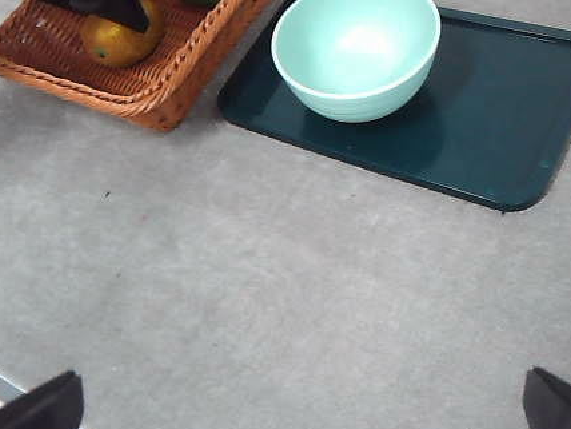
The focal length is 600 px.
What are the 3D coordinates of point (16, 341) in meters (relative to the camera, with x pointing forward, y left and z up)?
(0.430, 0.190, -0.090)

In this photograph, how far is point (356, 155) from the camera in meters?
0.446

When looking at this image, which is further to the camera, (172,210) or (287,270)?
(172,210)

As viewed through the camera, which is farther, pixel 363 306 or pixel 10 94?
pixel 10 94

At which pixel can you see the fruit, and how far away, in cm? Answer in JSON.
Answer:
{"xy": [119, 43], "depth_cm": 50.4}

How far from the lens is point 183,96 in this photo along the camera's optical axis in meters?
0.487

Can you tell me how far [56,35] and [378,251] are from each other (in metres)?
0.357

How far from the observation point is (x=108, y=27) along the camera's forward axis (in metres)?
0.499

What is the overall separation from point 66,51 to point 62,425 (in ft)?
1.671

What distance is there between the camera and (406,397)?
1.149 ft

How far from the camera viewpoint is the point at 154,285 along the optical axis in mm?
429

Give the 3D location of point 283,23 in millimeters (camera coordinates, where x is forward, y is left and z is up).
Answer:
(449, 1, 140)

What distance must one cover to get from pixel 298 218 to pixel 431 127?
0.394 feet

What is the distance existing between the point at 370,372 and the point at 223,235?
147 mm

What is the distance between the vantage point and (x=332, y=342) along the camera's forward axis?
37.8cm

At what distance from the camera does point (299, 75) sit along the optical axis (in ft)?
1.492

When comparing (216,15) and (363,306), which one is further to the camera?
(216,15)

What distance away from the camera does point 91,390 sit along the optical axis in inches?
15.65
